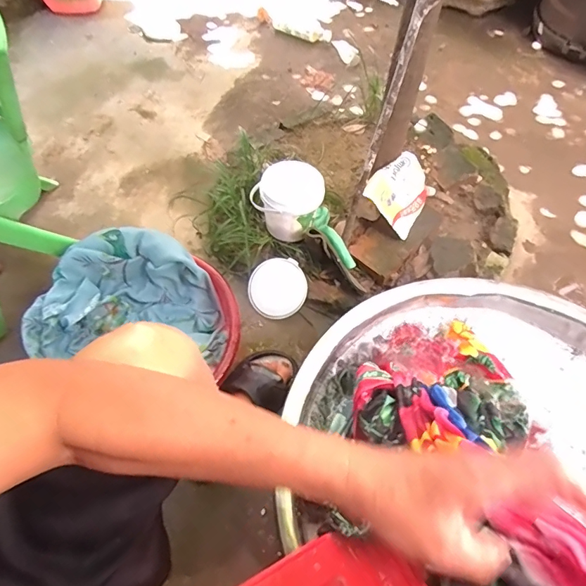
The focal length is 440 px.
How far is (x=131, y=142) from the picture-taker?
1233 mm

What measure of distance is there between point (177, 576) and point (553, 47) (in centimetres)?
170.8

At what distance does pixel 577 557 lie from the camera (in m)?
0.296

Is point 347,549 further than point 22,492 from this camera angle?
Yes

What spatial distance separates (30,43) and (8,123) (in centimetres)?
94.8

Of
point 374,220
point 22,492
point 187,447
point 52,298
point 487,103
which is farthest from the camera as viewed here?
point 487,103

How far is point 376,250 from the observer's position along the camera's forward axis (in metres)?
0.938

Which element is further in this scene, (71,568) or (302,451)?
(71,568)

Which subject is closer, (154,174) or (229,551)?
(229,551)

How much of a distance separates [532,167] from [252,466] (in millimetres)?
1171

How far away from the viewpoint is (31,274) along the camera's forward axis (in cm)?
97.7

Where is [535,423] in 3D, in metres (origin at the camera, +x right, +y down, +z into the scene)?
(0.370, 0.198, 0.680)

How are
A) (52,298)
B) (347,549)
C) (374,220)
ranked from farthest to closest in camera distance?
(374,220)
(52,298)
(347,549)

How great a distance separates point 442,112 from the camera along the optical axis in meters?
1.284

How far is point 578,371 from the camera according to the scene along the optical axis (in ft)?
2.375

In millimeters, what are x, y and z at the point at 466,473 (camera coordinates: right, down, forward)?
(102, 106, 262)

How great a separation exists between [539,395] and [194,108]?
1099mm

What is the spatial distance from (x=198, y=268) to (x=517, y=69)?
1.213 meters

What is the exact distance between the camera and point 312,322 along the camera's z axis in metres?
0.889

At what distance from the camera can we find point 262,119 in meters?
1.267

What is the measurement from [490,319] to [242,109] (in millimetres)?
898

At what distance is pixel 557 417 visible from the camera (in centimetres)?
69.2

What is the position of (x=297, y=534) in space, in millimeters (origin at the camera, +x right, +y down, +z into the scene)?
(5, 313, 569)
